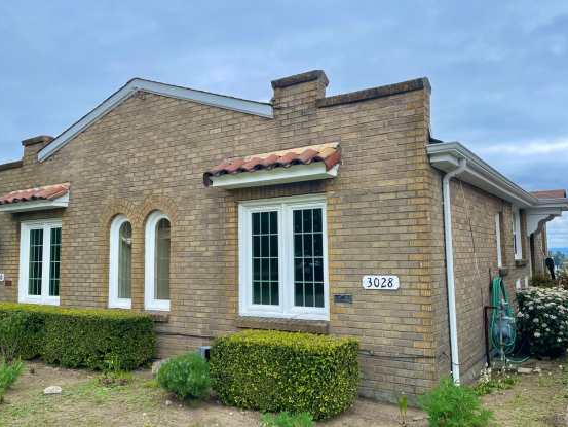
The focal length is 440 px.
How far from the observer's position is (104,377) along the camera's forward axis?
687 cm

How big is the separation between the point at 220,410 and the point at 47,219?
671cm

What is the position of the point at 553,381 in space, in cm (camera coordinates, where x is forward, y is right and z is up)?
(678, 423, -263)

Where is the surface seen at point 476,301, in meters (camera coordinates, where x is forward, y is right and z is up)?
(7.33, 3.25, -1.49)

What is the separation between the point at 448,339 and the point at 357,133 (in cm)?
312

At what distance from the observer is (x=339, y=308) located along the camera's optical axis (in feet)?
19.8

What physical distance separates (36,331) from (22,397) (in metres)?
2.34

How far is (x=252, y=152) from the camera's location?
23.4 feet

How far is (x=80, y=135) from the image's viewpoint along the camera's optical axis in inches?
380

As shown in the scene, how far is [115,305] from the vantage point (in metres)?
8.62

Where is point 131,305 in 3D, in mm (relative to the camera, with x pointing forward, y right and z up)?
(8185, -2833, -1703)

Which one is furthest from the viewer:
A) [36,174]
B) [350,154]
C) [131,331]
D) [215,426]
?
[36,174]

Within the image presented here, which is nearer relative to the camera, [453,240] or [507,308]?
[453,240]

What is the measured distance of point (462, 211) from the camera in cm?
704

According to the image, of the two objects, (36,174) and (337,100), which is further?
(36,174)

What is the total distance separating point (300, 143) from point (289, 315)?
2.61 m

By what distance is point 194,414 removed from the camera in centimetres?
533

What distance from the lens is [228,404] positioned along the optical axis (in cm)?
562

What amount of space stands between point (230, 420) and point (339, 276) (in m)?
2.30

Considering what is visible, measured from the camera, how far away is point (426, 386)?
17.6 ft

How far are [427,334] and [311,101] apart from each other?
3681mm

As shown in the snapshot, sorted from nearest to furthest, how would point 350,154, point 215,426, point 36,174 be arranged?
point 215,426 < point 350,154 < point 36,174

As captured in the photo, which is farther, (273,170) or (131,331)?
(131,331)
